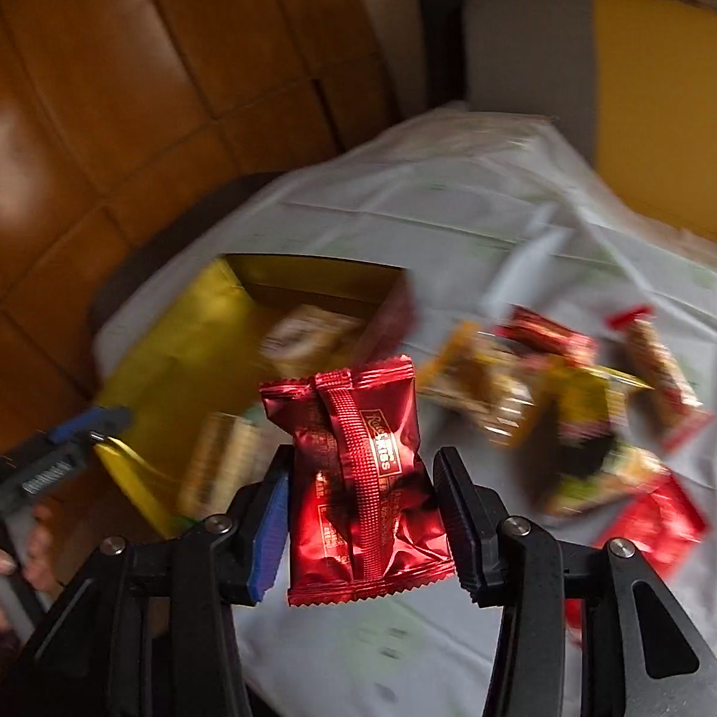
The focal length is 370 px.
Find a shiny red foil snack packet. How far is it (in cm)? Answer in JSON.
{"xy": [367, 530], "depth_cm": 9.8}
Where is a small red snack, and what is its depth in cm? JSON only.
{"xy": [529, 328], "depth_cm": 26.1}
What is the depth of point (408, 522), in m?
0.101
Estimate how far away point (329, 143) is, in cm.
112.7
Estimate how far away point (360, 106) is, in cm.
113.4
